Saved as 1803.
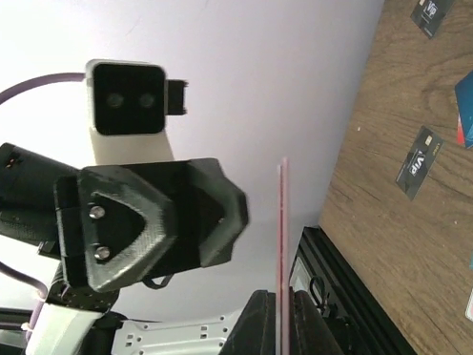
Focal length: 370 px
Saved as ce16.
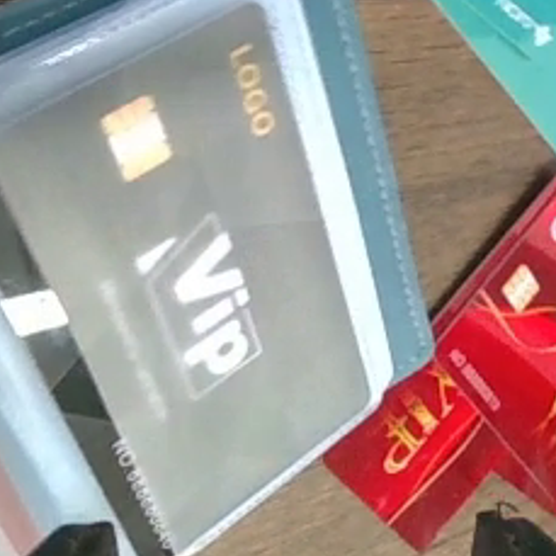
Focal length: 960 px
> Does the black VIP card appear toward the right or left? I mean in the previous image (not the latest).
right
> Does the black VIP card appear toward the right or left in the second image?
left
